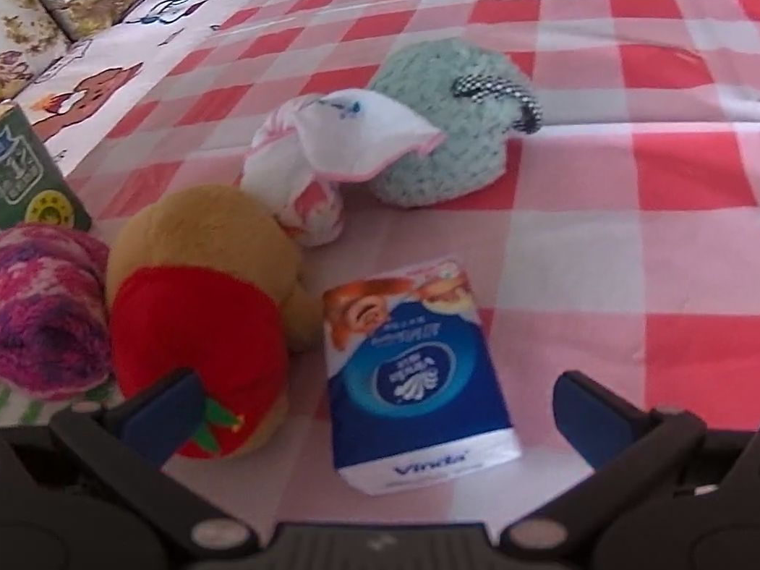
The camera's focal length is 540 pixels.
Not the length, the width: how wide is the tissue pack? roughly 4.7 cm
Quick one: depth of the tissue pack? roughly 14.5 cm
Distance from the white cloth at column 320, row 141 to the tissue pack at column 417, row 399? roughly 10.6 cm
